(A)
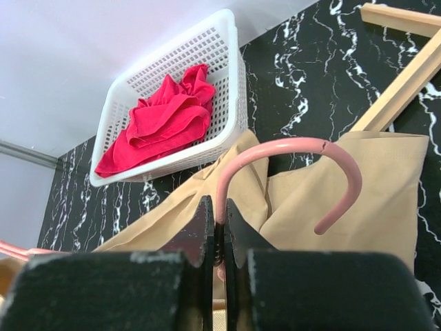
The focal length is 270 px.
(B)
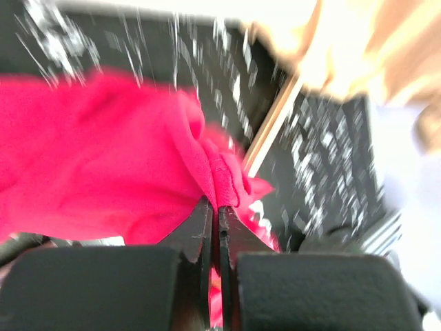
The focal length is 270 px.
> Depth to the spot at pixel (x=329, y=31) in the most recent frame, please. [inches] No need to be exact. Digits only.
16
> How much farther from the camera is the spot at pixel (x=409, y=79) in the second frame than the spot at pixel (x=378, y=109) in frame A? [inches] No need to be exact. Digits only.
4
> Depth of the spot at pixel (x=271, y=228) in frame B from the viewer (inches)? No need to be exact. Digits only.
18
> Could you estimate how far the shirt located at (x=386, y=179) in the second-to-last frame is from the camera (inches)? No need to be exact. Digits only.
11
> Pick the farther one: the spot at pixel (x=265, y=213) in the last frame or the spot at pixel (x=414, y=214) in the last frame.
spot at pixel (x=414, y=214) in the last frame
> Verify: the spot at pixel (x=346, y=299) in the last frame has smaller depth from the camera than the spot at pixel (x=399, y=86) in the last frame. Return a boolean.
True
